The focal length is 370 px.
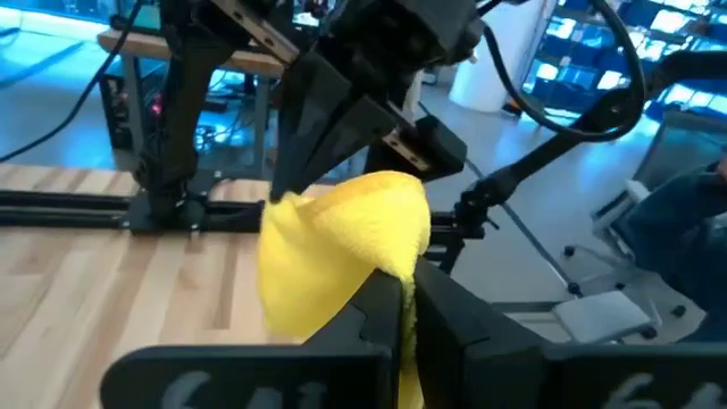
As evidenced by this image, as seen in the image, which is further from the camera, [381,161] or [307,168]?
[381,161]

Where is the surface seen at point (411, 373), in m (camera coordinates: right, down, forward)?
(0.011, 0.041, 0.090)

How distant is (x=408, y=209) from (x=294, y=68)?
0.461 feet

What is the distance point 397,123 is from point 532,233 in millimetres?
2700

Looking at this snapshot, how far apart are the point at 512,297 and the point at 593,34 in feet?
11.28

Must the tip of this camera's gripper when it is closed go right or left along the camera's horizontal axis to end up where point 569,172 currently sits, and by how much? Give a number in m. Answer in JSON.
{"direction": "right", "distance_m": 2.062}

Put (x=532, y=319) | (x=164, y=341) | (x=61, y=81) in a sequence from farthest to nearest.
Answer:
(x=61, y=81) → (x=532, y=319) → (x=164, y=341)

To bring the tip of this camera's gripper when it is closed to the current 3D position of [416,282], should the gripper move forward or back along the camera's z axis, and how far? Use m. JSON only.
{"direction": "back", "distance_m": 0.022}

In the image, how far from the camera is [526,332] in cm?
6.2

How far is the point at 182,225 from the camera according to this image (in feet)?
2.12

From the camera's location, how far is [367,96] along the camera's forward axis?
214 mm

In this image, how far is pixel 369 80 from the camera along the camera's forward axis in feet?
0.70

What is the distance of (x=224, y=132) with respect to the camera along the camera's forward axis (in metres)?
2.51

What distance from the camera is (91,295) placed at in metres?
0.52

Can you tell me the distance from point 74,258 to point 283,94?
0.55 metres

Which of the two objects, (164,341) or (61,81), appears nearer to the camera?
(164,341)

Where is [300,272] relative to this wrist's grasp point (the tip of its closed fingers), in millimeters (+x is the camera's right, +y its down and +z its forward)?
(-37, 6, 37)

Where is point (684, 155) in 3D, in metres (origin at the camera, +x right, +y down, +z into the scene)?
(2.028, -0.339, 2.323)

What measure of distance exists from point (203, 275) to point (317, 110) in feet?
1.55

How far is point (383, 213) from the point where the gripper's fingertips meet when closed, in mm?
19

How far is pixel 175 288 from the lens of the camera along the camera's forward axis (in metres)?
0.56

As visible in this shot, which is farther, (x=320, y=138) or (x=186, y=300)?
(x=186, y=300)

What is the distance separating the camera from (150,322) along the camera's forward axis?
1.646 feet

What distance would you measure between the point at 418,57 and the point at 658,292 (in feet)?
9.38

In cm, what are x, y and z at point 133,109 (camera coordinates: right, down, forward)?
(-106.8, -45.1, 166.9)

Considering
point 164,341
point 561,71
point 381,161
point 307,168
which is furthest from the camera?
point 561,71

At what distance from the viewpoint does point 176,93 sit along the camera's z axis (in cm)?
47.7
